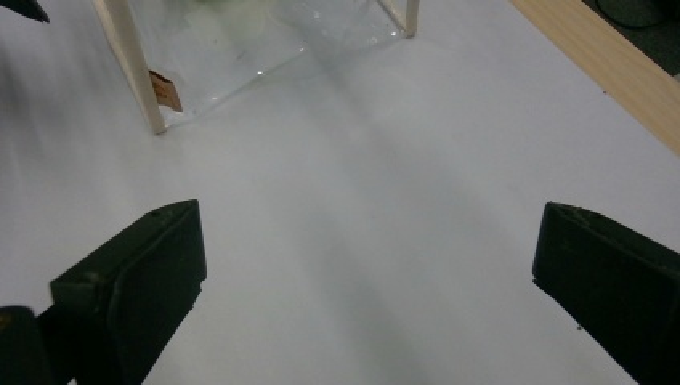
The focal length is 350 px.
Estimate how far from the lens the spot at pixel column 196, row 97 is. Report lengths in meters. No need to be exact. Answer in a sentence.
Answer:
In this image, the depth of the spot at pixel column 196, row 97 is roughly 0.28 m.
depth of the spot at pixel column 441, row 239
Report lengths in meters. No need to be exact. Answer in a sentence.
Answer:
The z-distance from the camera to the spot at pixel column 441, row 239 is 0.24 m.
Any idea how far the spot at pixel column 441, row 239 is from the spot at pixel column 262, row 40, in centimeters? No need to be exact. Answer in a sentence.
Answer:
Taking depth into account, the spot at pixel column 441, row 239 and the spot at pixel column 262, row 40 are 23 cm apart.
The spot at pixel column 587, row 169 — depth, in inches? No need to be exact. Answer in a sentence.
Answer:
The camera is separated from the spot at pixel column 587, row 169 by 10 in.
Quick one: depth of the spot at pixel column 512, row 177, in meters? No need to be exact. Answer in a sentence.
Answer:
The camera is separated from the spot at pixel column 512, row 177 by 0.26 m.
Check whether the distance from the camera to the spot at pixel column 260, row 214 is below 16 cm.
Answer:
no
